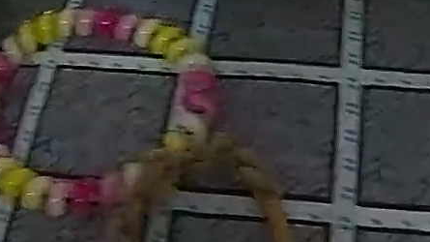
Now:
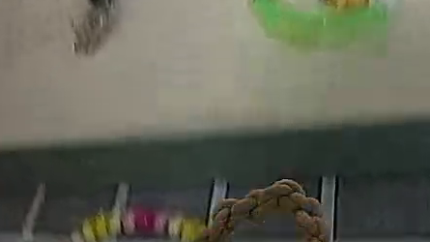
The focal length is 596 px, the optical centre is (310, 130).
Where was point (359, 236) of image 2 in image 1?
[395, 67]
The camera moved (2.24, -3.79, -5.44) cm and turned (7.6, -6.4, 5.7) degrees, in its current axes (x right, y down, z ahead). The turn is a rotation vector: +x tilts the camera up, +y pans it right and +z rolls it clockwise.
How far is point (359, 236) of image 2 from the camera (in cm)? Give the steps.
Same point in image 1: (395, 67)
Lens distortion: small
Without the rotation = (395, 67) rotated by (-7.6, 6.4, -5.7) degrees = (461, 134)
Parallax in x = 461 - 359 = 102 px
Pixels from centre = 461 - 310 = 151 px
Depth = (focal length * move right - pixels from centre * move ahead) / parallax = (596 * 2.24 - 151 * (-5.44)) / 102 = (1335.04 - (-821.44)) / 102 = 2156.48 / 102 = 21.1 cm
